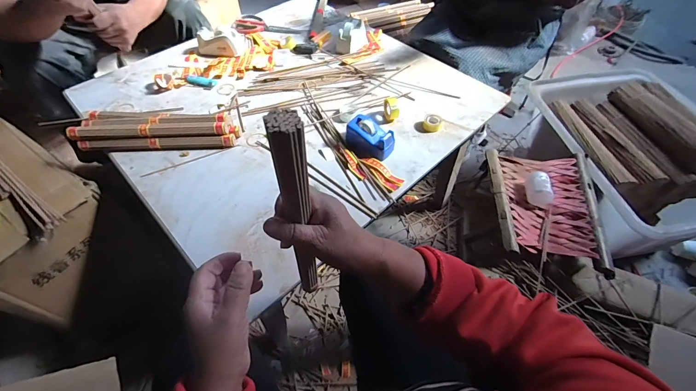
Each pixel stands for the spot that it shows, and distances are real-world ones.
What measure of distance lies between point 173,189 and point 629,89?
1.241 m

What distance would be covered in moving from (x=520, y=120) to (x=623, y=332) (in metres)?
0.913

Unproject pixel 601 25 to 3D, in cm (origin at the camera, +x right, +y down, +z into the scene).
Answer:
(134.2, -90.1, 174.5)

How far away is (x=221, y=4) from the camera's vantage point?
1616 millimetres

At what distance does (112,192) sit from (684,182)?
1.506 m

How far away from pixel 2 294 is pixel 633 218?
1.318 metres

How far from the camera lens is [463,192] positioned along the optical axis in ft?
3.870

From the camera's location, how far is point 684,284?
971 millimetres

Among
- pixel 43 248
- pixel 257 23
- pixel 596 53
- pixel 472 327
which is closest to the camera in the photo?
pixel 472 327

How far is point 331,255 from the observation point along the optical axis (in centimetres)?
31.3

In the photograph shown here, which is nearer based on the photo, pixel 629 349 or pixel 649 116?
pixel 629 349

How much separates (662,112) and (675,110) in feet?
0.093

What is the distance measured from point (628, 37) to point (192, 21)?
2115 millimetres

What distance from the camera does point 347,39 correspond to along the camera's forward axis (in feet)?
2.919

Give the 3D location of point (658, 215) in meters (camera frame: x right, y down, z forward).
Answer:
(0.979, 0.062, 1.039)

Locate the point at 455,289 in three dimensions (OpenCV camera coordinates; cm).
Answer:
(10.5, 9.2, 32.1)

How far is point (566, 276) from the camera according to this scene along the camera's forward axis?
28.54 inches

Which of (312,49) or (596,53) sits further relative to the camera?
(596,53)

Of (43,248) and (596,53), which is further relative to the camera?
(596,53)

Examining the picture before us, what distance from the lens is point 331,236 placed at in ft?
1.019

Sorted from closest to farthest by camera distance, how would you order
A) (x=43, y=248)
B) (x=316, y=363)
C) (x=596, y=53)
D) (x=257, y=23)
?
(x=43, y=248), (x=316, y=363), (x=257, y=23), (x=596, y=53)

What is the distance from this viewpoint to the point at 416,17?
4.116ft

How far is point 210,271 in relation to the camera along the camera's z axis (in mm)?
319
